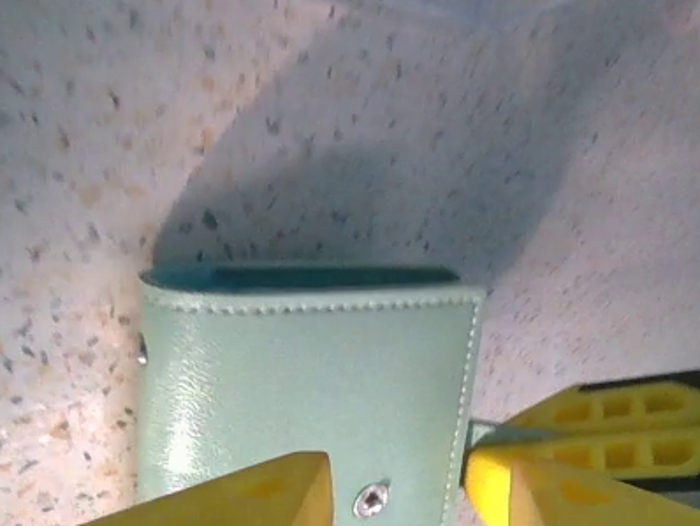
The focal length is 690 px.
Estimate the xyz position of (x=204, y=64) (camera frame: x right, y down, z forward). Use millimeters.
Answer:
(-30, -42, 145)

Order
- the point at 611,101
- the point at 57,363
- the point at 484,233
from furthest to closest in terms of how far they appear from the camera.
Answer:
the point at 611,101 > the point at 484,233 > the point at 57,363

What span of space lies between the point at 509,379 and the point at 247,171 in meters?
0.17

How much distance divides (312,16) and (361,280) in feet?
0.21

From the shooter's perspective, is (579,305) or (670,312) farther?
(670,312)

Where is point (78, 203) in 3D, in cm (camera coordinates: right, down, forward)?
(-5.1, -1.1, 13.4)

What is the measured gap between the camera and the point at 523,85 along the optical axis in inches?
9.15

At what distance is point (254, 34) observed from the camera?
0.494 ft

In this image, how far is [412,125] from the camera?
0.20 metres

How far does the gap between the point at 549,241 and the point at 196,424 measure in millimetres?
178

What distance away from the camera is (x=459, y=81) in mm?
206

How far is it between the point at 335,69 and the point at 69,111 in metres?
0.07

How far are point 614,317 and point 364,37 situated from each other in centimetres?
24.2

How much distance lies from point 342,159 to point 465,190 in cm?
6.0

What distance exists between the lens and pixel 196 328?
139 mm

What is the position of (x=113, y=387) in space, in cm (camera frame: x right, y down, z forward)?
(-5.0, 2.6, 15.0)

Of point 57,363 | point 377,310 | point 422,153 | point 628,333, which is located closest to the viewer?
point 57,363

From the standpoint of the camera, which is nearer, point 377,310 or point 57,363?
point 57,363

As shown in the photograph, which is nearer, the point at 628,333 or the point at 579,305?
the point at 579,305

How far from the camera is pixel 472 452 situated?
18.3 centimetres

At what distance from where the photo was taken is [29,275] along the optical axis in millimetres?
131

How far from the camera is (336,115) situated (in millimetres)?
174

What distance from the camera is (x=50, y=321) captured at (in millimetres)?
136
